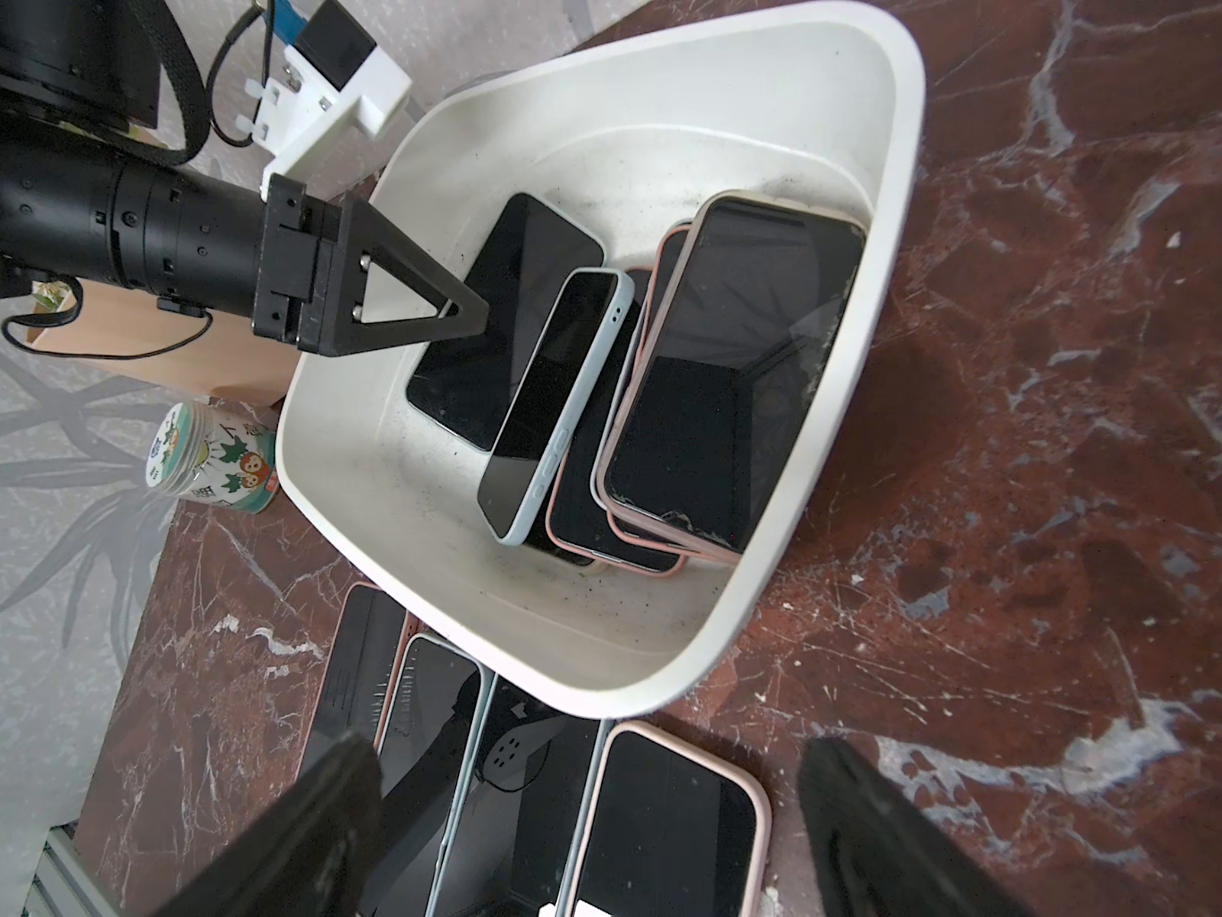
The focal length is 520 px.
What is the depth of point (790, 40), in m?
0.215
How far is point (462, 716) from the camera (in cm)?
29.4
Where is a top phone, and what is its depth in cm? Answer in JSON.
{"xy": [470, 371], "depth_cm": 34.4}
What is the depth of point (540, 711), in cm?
26.8
